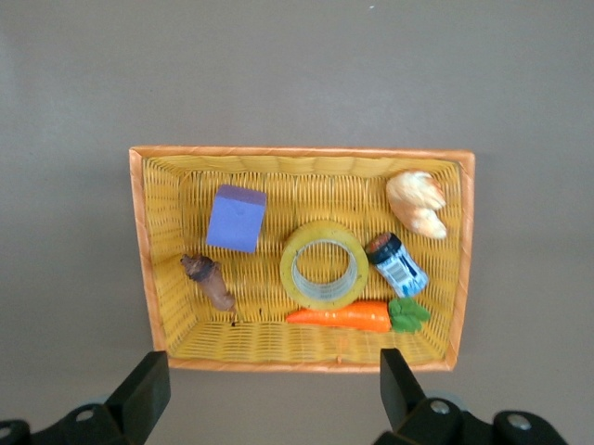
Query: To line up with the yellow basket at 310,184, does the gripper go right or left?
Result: Right
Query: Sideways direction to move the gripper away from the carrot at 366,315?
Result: Left
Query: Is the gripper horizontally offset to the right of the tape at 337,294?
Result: No
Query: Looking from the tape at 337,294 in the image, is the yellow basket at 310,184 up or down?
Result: Up
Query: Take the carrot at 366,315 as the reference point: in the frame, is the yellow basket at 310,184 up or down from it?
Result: Up
